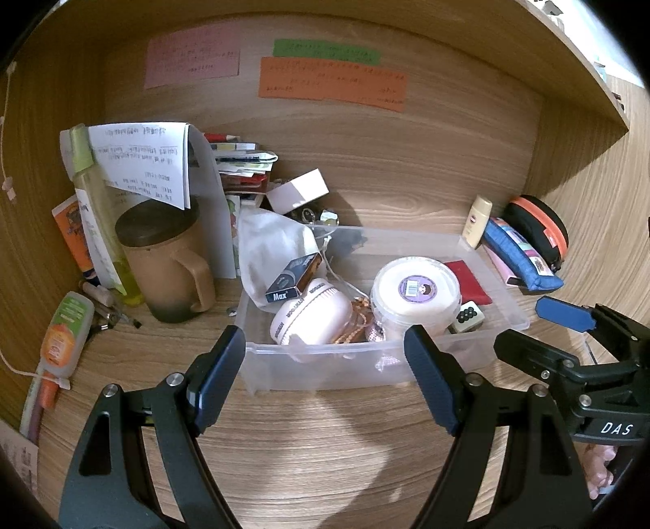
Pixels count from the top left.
Operator: how far away is point 335,149 from the camera in this shot
Robot: ~331 mm
Operator: Between point 443,170 and point 179,234, which is nearer the lens?
Robot: point 179,234
Operator: How far does point 325,171 lie from the point of view of this shot?
Robot: ~348 mm
Operator: How far is point 518,307 from me, looking through this camera?
Robot: ~191 mm
